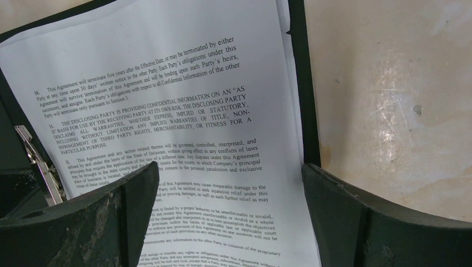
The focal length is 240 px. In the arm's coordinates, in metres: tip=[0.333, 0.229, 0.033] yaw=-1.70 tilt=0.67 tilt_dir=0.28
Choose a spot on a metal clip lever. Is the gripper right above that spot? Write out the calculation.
Metal clip lever: at (49, 184)
Where the gripper would land: (235, 161)
Gap right in the image ≈ -0.168 m
Gap up in the image ≈ -0.040 m
Image right, in the arm's axes = (cos(yaw), sin(yaw)) = (cos(-1.70), sin(-1.70)) = (-0.129, -0.992)
Image up, in the arm's axes = (-sin(yaw), cos(yaw)) = (0.992, -0.129)
Move = gap right × image right + gap up × image up = -0.168 × (-0.129, -0.992) + (-0.040) × (0.992, -0.129) = (-0.018, 0.172) m
Goal = tip + move = (0.333, 0.229) + (-0.018, 0.172) = (0.315, 0.401) m
Length of the move = √((-0.018)² + 0.172²) = 0.173 m
Lined up (within 0.02 m)? 0.173 ≥ 0.02, so no
